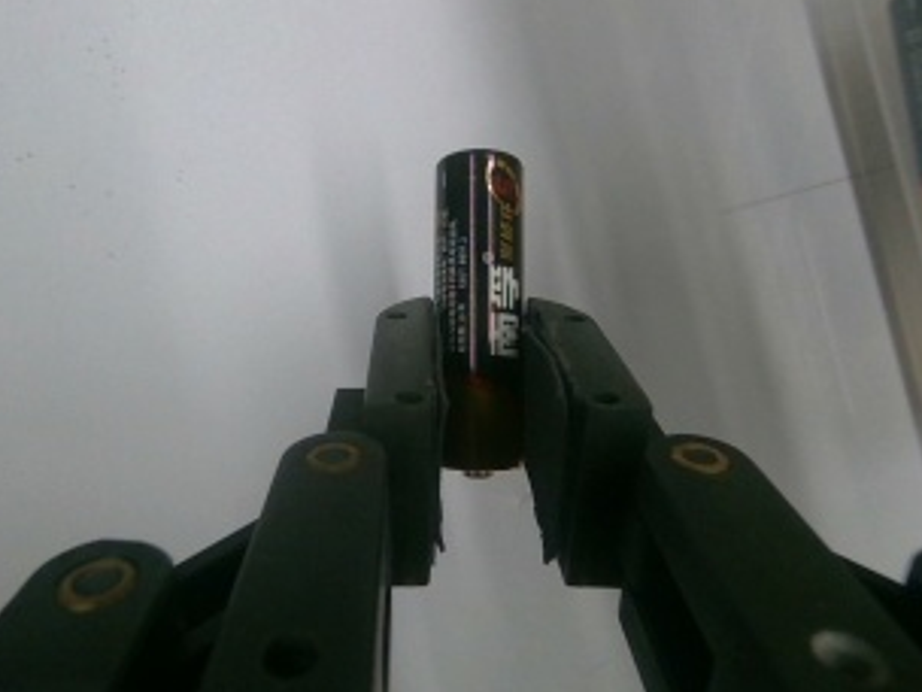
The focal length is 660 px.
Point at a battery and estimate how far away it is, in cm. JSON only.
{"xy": [477, 298], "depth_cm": 10.0}
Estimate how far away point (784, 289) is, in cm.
15.0
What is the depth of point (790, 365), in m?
0.149
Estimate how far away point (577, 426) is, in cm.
7.7
